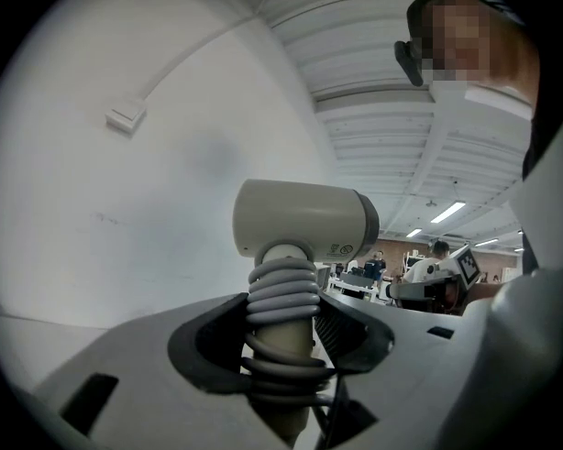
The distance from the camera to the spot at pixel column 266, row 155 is 0.687 meters.
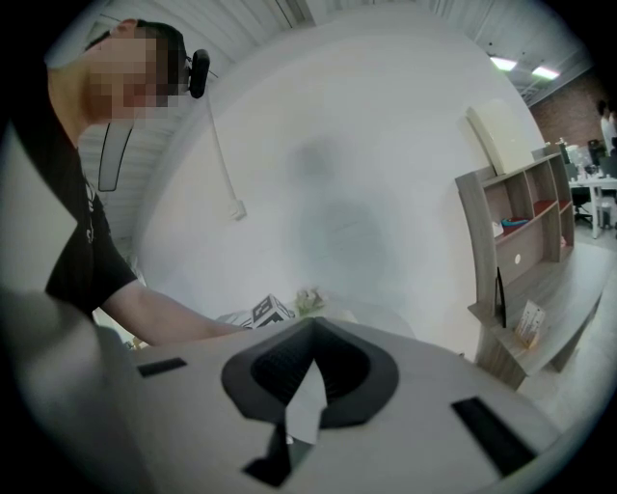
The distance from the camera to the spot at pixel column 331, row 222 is 0.636 meters.
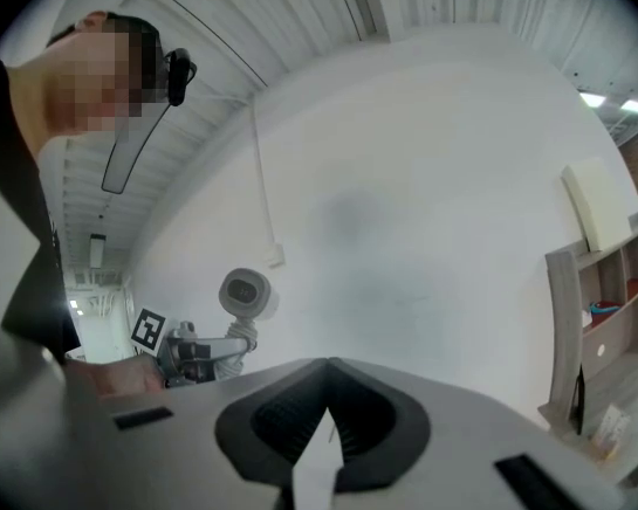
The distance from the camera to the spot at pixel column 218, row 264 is 0.978 meters.
